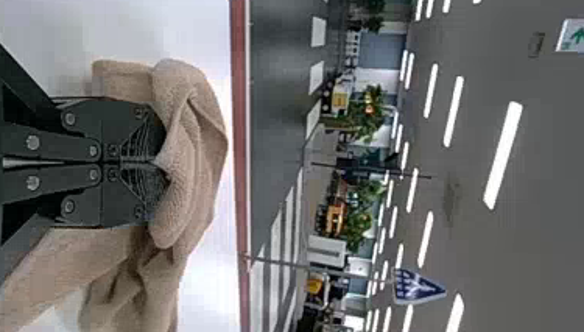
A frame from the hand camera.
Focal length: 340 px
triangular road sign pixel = (413, 286)
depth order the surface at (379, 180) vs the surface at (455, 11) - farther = surface at (379, 180)
